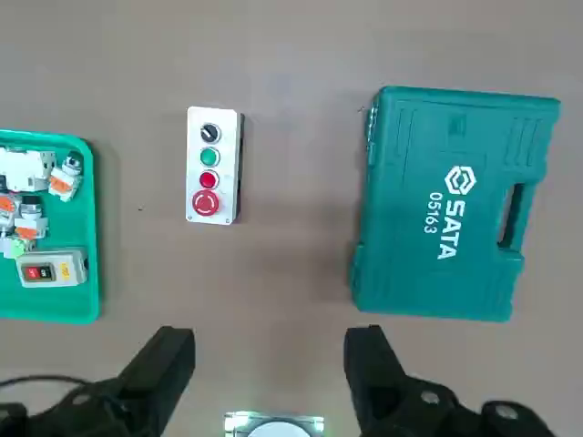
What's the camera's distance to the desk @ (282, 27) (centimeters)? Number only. 53.0
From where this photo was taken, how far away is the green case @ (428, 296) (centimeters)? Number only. 55.1
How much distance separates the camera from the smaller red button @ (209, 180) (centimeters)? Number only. 51.4
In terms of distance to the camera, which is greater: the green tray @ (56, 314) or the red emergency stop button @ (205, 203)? green tray
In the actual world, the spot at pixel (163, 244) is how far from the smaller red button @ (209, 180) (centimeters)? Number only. 18.2
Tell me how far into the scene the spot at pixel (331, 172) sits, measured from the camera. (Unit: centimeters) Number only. 58.1
